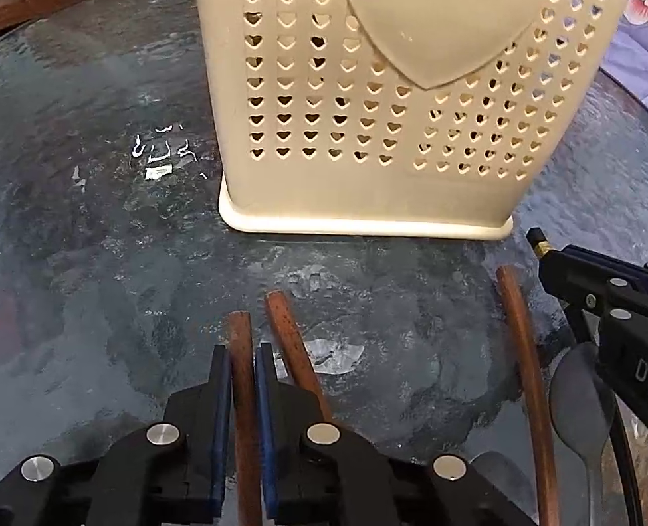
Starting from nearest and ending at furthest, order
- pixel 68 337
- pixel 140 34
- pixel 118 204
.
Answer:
1. pixel 68 337
2. pixel 118 204
3. pixel 140 34

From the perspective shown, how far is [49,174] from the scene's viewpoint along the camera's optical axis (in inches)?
6.79

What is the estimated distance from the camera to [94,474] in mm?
58

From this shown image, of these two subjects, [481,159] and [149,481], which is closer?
[149,481]

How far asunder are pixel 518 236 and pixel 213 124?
16.7 cm

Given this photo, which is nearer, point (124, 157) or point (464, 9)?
point (464, 9)

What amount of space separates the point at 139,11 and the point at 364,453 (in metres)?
0.414

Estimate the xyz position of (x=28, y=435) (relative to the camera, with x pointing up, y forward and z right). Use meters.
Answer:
(-0.061, 0.102, -0.096)

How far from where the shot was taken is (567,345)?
0.492 ft

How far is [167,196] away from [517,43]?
0.152 meters

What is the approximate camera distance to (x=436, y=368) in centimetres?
13.9

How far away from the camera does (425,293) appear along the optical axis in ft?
0.513

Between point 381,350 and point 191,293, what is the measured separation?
0.072 metres

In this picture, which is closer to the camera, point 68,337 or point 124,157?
point 68,337

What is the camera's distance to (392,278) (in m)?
0.159

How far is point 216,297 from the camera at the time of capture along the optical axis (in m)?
0.145

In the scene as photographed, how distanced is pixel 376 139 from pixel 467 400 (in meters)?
0.094

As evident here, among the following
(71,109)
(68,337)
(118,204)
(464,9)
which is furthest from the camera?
(71,109)

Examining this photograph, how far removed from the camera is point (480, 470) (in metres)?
0.118

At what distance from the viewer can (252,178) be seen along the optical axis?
14.3 centimetres

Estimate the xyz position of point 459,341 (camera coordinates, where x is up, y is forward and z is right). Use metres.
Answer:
(-0.029, 0.146, 0.052)

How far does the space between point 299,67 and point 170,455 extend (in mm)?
103

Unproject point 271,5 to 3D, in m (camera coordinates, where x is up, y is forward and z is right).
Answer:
(0.065, 0.088, -0.011)
